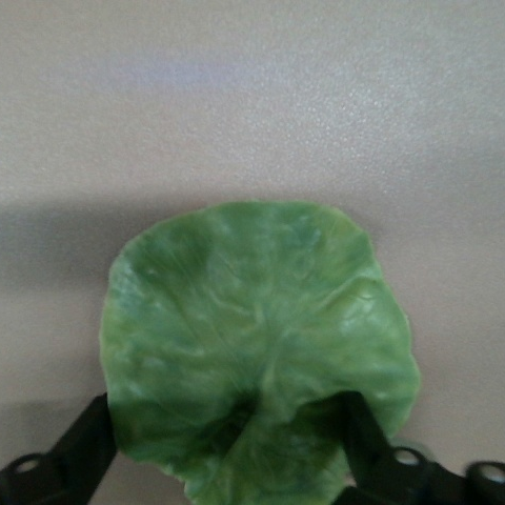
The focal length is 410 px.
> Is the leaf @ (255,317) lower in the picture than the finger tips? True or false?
false
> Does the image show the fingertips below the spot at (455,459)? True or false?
false
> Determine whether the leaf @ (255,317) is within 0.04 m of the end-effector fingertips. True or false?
false
